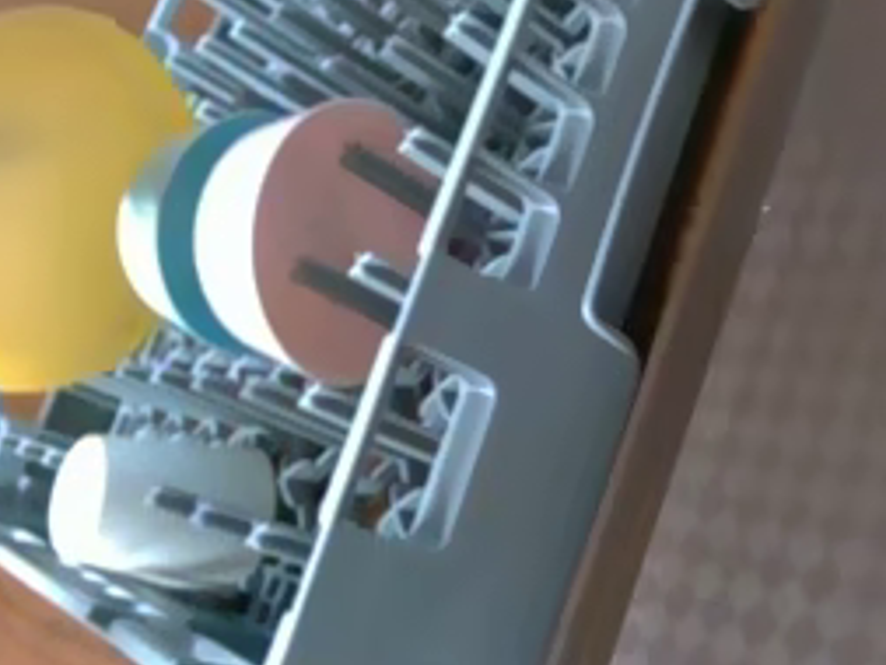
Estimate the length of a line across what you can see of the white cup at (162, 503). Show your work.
Physical size ~ 6.4 cm
Endpoints: (151, 578), (172, 439)
Apparent size = sqrt((172 - 151)**2 + (578 - 439)**2) = 141 px
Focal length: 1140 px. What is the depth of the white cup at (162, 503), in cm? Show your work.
Distance = focal length * physical size / apparent size = 1140 * 6.4 / 141 = 51.7 cm
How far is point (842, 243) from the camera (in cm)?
38.0
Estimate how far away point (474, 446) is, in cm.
39.2
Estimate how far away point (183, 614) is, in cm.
50.9
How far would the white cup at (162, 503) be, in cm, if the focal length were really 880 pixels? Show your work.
Distance = focal length * physical size / apparent size = 880 * 6.4 / 141 = 39.9 cm
